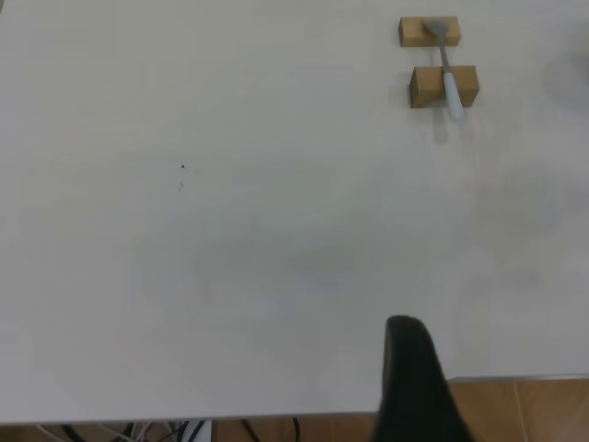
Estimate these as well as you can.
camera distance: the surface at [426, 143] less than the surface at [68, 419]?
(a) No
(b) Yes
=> a
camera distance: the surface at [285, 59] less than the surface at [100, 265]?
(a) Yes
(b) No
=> b
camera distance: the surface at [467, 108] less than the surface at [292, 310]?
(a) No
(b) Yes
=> a
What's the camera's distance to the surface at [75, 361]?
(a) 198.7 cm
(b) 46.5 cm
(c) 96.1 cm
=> b
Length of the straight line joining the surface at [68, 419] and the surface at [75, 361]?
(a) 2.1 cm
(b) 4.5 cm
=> b
